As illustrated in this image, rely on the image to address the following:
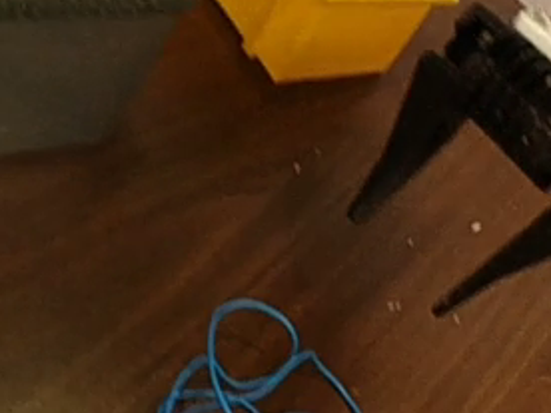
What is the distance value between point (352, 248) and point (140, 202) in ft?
0.373

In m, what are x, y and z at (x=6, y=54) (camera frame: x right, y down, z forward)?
(-0.097, -0.057, 0.228)

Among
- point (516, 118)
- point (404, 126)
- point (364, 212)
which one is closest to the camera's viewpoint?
point (516, 118)

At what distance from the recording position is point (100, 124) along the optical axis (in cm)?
30.4

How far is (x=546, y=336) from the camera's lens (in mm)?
379

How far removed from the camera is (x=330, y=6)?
0.358 meters

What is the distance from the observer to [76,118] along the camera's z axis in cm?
29.0

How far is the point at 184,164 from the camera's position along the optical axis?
334 mm

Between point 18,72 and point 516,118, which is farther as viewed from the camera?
point 18,72

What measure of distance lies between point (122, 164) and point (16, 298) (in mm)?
90

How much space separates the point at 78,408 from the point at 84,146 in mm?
131

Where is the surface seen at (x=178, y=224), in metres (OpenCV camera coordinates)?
(-0.045, 0.008, 0.311)

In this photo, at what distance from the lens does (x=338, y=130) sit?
40.3 centimetres

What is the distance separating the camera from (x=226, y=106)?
37.3 centimetres

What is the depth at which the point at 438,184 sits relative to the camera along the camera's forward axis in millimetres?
416

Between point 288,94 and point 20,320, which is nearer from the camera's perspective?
point 20,320

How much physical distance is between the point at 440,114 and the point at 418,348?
12.8 cm

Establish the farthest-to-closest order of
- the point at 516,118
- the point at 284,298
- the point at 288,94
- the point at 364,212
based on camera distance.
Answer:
1. the point at 288,94
2. the point at 284,298
3. the point at 364,212
4. the point at 516,118

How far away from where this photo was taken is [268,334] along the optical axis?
0.297 m

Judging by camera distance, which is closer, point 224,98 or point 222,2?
point 224,98

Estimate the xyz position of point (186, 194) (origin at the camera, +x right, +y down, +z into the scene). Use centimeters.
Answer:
(-4.3, -0.6, 32.4)

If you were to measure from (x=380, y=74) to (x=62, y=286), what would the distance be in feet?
0.926

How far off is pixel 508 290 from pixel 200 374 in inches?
8.18
